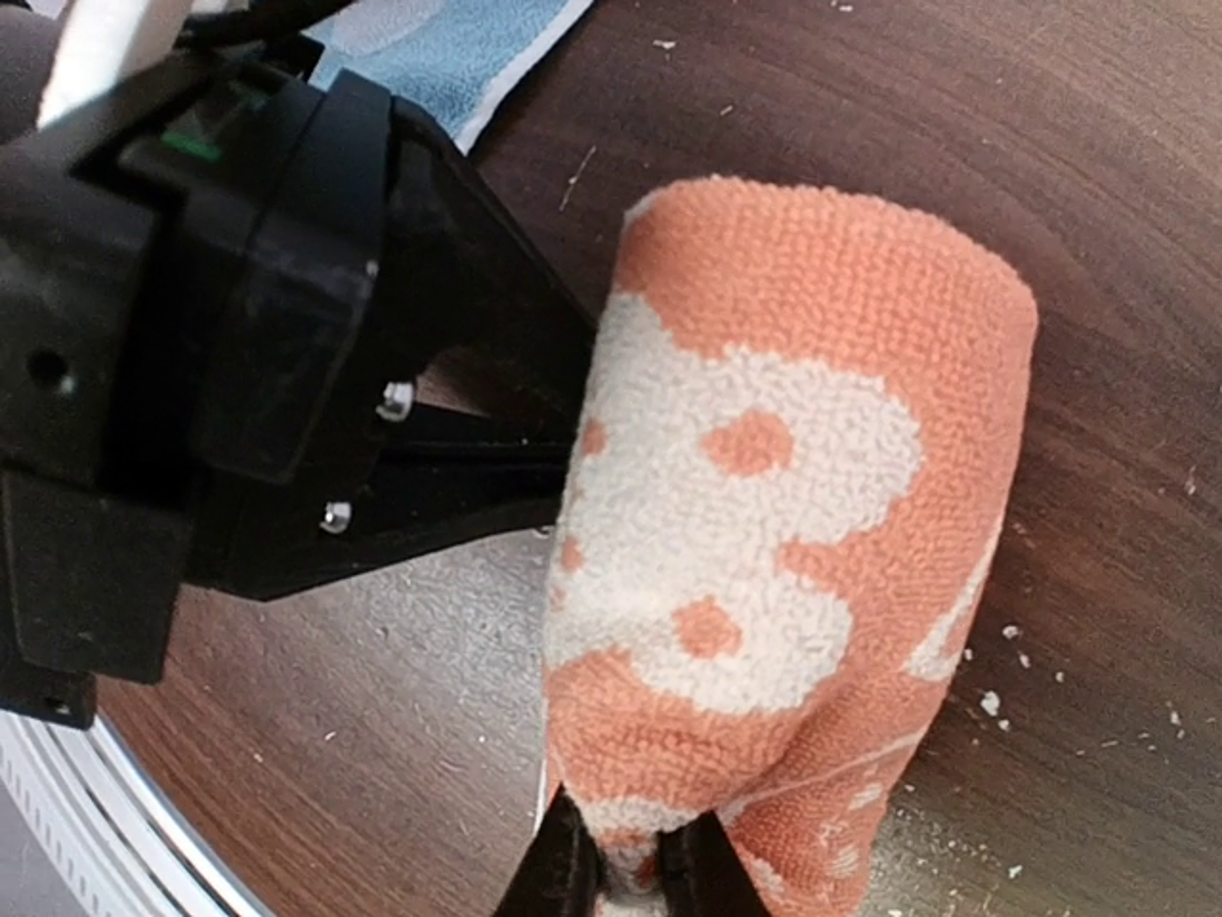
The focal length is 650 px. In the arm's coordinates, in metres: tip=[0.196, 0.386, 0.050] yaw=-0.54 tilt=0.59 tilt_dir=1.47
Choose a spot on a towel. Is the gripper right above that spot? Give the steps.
Towel: pixel (795, 463)
Going straight down, the gripper lands at: (631, 801)
Gap right in the picture ≈ 0.026 m
Gap up in the picture ≈ 0.050 m
Picture right, in the arm's axes = (cos(yaw), sin(yaw)) = (cos(-0.54), sin(-0.54)) = (0.858, -0.514)
Picture up, in the arm's axes = (-sin(yaw), cos(yaw)) = (0.514, 0.858)
Move = gap right · picture right + gap up · picture up = 0.026 · (0.858, -0.514) + 0.050 · (0.514, 0.858) = (0.048, 0.030) m
Goal = tip + move = (0.196, 0.386) + (0.048, 0.030) = (0.244, 0.416) m
Length of the move = √(0.048² + 0.030²) = 0.057 m
Lined up (within 0.02 m)? 0.057 ≥ 0.02, so no
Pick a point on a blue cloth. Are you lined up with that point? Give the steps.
Blue cloth: pixel (451, 56)
Going straight down, the gripper lands at: (631, 801)
Gap right in the picture ≈ -0.056 m
Gap up in the picture ≈ 0.171 m
Picture right, in the arm's axes = (cos(yaw), sin(yaw)) = (cos(-0.54), sin(-0.54)) = (0.858, -0.514)
Picture up, in the arm's axes = (-sin(yaw), cos(yaw)) = (0.514, 0.858)
Move = gap right · picture right + gap up · picture up = -0.056 · (0.858, -0.514) + 0.171 · (0.514, 0.858) = (0.040, 0.176) m
Goal = tip + move = (0.196, 0.386) + (0.040, 0.176) = (0.236, 0.562) m
Length of the move = √(0.040² + 0.176²) = 0.180 m
Lined up (within 0.02 m)? 0.180 ≥ 0.02, so no
